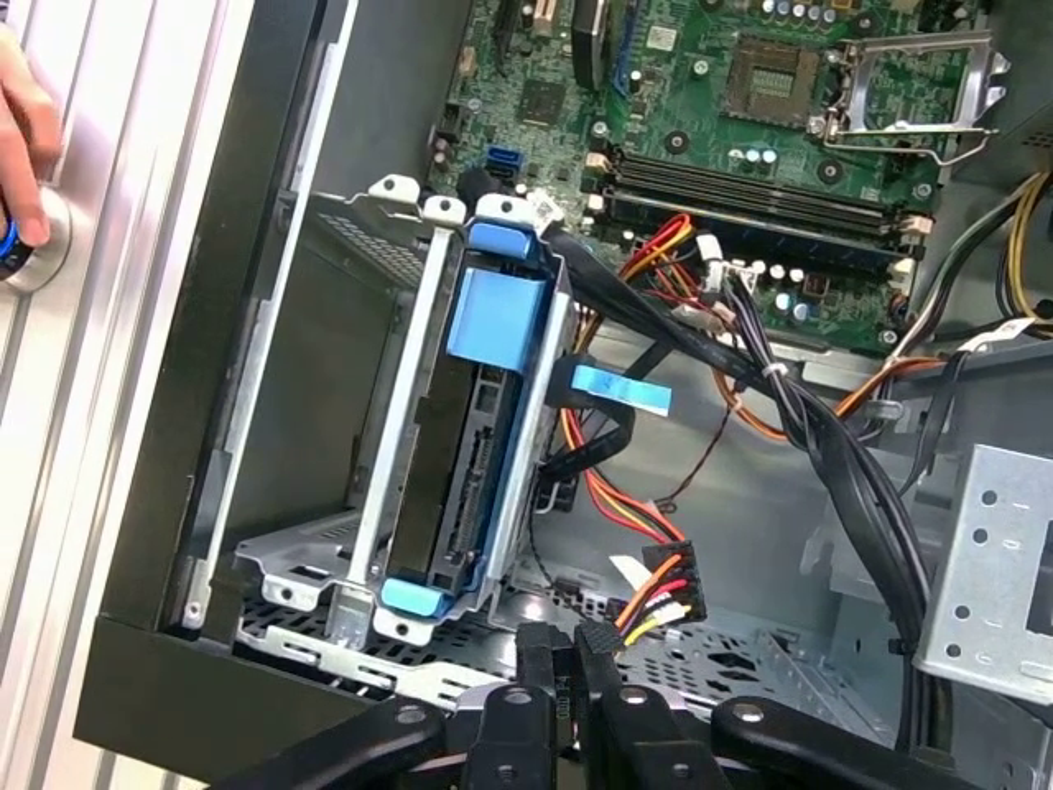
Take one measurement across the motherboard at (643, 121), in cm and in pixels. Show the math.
True span ≈ 24.4 cm
Endpoints: (454, 82), (939, 182)
Apparent span = sqrt((939 - 454)^2 + (182 - 82)^2) = 495 px
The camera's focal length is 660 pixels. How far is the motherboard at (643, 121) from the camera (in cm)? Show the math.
Depth = focal length * true span / apparent span = 660 * 24.4 / 495 = 32.5 cm
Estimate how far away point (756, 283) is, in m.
0.313
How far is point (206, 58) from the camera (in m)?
0.376
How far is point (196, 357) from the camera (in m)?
0.180
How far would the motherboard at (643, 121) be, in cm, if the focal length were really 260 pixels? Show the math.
Depth = focal length * true span / apparent span = 260 * 24.4 / 495 = 12.8 cm
